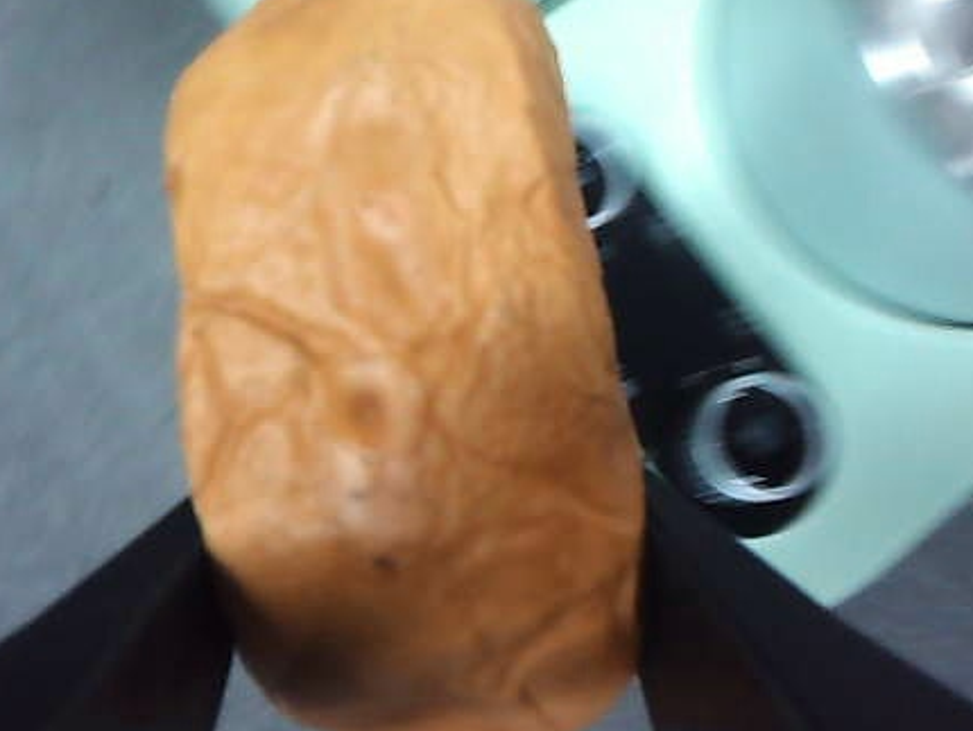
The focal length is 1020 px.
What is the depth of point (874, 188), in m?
0.239
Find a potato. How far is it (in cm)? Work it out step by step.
Pixel: (399, 340)
Edge pixels: (182, 407), (610, 317)
Size in pixels = √((610 - 182)² + (407 - 317)²) = 437 px
Physical size ≈ 4.6 cm
Depth = focal length × physical size / size in pixels = 1020 × 4.6 / 437 = 10.7 cm
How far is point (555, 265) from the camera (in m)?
0.106
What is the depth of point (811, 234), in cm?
27.9
